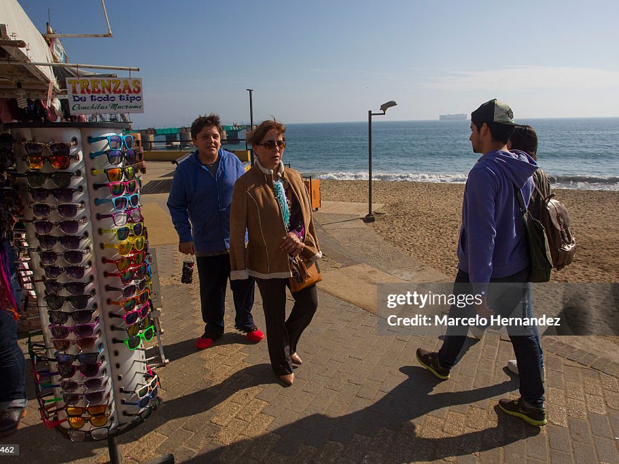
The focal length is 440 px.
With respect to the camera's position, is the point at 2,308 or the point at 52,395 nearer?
the point at 52,395

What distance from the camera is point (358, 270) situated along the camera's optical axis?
642 centimetres

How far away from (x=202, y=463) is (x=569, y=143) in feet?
265

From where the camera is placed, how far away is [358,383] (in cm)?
339

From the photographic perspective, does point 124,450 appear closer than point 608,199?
Yes

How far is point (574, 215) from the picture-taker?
12.7 m

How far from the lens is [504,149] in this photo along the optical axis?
2.87 metres

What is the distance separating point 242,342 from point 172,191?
59.5 inches

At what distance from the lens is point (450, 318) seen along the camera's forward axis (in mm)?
3233

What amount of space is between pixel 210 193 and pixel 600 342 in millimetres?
3805

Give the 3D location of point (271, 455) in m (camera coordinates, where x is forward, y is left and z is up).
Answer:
(2.63, 0.23, -1.33)

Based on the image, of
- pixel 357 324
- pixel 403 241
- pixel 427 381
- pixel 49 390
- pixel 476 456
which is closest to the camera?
pixel 49 390

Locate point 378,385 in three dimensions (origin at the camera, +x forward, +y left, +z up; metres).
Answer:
(3.36, -0.52, -1.17)

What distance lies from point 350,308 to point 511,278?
2275 millimetres

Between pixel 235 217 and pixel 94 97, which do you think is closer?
pixel 235 217

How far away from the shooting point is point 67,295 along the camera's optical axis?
6.62 feet

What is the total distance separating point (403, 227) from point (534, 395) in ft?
26.0

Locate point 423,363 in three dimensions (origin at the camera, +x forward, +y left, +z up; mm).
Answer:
(3514, -907, -1047)

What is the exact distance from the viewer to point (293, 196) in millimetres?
3293

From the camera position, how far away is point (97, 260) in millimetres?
2058

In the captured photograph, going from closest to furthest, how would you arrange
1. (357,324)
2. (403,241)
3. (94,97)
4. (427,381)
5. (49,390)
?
(49,390)
(427,381)
(357,324)
(94,97)
(403,241)

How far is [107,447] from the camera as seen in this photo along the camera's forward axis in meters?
2.74

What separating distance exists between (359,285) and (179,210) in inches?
108
